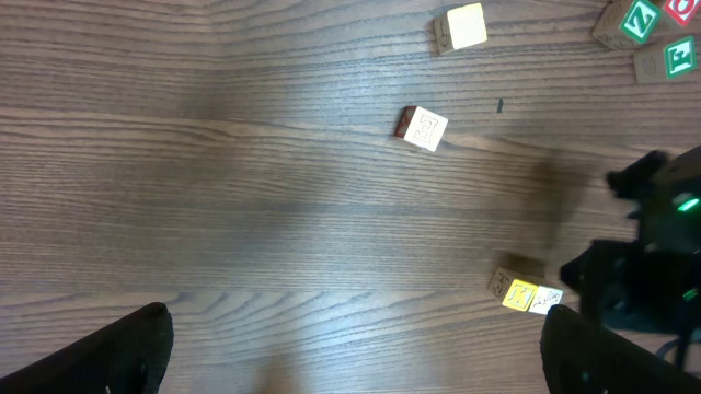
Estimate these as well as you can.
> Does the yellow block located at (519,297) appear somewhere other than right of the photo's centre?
No
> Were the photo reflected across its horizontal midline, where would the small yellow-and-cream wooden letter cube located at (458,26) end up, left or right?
Right
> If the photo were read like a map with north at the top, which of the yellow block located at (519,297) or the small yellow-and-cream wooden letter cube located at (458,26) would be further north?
The small yellow-and-cream wooden letter cube
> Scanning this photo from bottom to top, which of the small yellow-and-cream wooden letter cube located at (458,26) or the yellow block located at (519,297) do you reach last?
The small yellow-and-cream wooden letter cube
